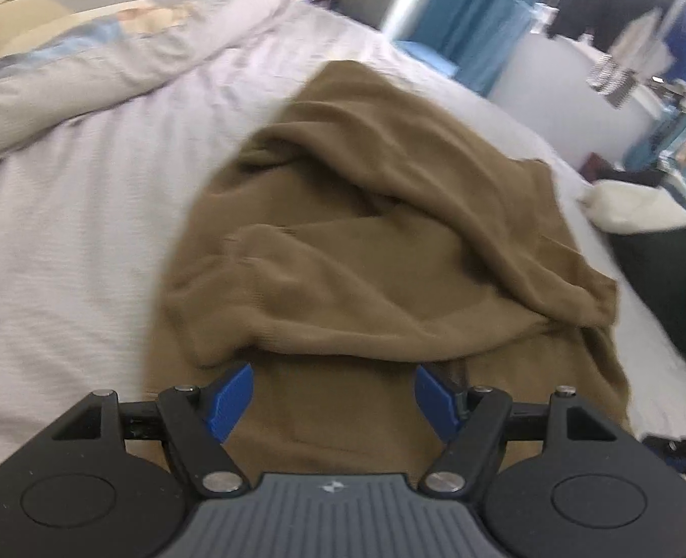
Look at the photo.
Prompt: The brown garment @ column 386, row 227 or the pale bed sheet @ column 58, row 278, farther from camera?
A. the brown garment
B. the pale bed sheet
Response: A. the brown garment

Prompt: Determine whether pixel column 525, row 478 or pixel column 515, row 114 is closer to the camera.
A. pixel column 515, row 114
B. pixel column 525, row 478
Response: B. pixel column 525, row 478

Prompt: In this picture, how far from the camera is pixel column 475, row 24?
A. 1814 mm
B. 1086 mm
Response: A. 1814 mm

